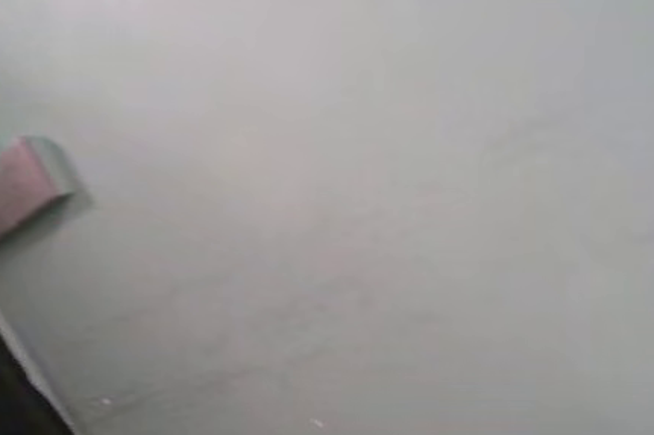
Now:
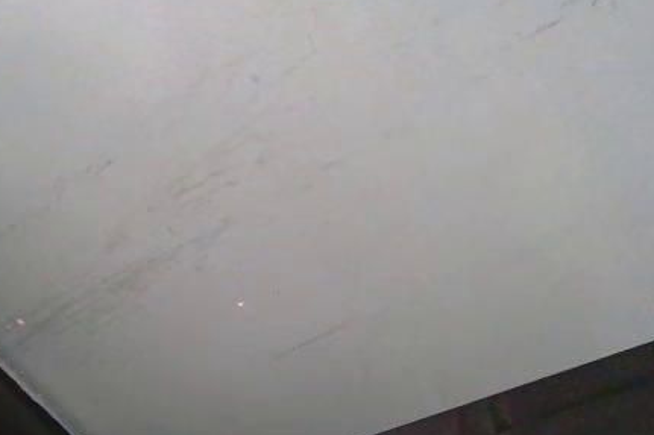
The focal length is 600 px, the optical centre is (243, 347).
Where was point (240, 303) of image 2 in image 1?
[318, 423]
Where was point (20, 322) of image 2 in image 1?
[106, 401]
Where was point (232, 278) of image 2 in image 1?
[316, 399]
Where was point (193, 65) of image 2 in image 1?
[318, 214]
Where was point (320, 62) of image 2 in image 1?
[433, 231]
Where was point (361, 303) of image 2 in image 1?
out of view
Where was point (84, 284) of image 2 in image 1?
[175, 379]
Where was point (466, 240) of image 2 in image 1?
[544, 403]
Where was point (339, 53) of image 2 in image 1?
[451, 226]
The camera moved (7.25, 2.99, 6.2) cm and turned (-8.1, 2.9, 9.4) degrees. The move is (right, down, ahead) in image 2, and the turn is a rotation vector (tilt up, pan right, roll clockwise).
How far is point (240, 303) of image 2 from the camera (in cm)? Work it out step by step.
Match in image 1: (318, 423)
Lens distortion: small
Without the rotation = (318, 423) rotated by (8.1, -2.9, -9.4) degrees = (291, 327)
Shift in x = 291 − 240 = 51 px
Pixels from centre = 291 − 243 = 48 px
Depth = (focal length × move right − pixels from centre × move ahead) ÷ shift = (600 × 7.25 − 48 × 6.2) ÷ 51 = (4350 − 297.6) ÷ 51 = 4052.4 ÷ 51 = 79.5 cm
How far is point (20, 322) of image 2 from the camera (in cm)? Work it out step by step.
Match in image 1: (106, 401)
Lens distortion: small
Without the rotation = (106, 401) rotated by (8.1, -2.9, -9.4) degrees = (78, 341)
Shift in x = 78 − 20 = 58 px
Pixels from centre = 78 − 243 = -165 px
Depth = (focal length × move right − pixels from centre × move ahead) ÷ shift = (600 × 7.25 − (-165) × 6.2) ÷ 58 = (4350 − (-1023)) ÷ 58 = 5373 ÷ 58 = 92.6 cm
